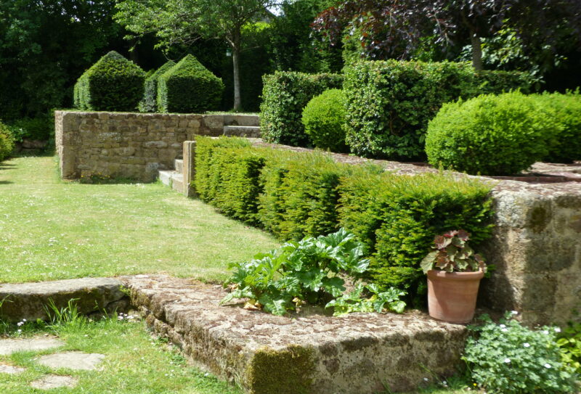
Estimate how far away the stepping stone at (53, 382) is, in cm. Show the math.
Edge pixels: (30, 384), (77, 380)
Real size ≈ 26.0 cm
Size in the image = √((77 − 30)² + (384 − 380)²) = 47 px
Focal length ≈ 550 px
Distance = focal length × real size ÷ size in the image = 550 × 26.0 ÷ 47 = 304.3 cm
